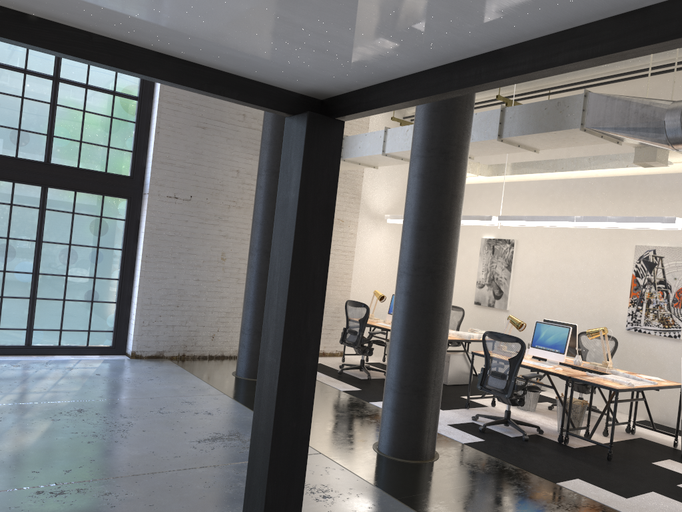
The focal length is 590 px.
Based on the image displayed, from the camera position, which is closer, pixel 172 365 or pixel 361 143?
pixel 361 143

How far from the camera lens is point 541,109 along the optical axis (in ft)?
17.3

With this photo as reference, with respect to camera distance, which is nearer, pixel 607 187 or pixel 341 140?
pixel 341 140

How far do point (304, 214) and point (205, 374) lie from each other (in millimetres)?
6093

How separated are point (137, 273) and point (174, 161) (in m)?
1.65

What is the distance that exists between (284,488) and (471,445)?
417cm

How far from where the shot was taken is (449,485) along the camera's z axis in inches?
185

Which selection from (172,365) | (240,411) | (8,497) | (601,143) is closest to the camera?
(8,497)

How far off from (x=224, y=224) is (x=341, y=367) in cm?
278

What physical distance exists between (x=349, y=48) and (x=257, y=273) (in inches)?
245

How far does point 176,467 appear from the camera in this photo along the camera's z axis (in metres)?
4.46

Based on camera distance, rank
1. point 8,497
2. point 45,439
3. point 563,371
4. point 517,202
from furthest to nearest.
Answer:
point 517,202 → point 563,371 → point 45,439 → point 8,497

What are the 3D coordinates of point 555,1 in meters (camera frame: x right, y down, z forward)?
(0.45, -0.55, 1.24)

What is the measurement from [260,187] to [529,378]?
406 cm

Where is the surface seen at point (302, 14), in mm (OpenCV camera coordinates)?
(-94, -614, 1447)

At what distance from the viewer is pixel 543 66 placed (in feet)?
4.63

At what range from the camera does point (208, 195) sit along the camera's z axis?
8642 millimetres

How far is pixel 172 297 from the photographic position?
8.44m

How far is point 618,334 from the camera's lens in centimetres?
831

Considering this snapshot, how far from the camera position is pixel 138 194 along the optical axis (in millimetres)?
8319

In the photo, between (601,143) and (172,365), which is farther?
(172,365)

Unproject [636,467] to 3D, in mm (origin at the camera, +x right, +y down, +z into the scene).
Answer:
(2869, 1959, 5737)

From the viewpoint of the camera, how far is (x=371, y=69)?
1800mm
